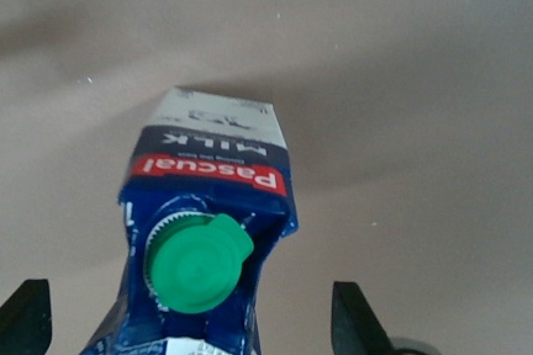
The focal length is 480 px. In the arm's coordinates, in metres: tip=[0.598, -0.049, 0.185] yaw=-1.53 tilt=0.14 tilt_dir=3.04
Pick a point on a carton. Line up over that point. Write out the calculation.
Carton: at (199, 254)
Where the gripper would land: (191, 310)
Offset right in the image ≈ 0.004 m
Offset up in the image ≈ 0.024 m
Image right, in the arm's axes = (cos(yaw), sin(yaw)) = (cos(-1.53), sin(-1.53)) = (0.041, -0.999)
Image up, in the arm's axes = (-sin(yaw), cos(yaw)) = (0.999, 0.041)
Move = offset right × image right + offset up × image up = 0.004 × (0.041, -0.999) + 0.024 × (0.999, 0.041) = (0.024, -0.003) m
New position = tip + move = (0.598, -0.049) + (0.024, -0.003) = (0.622, -0.052) m
Distance to move = √(0.024² + (-0.003)²) = 0.024 m
Lined up to begin with (within 0.02 m)? 0.024 ≥ 0.02, so no
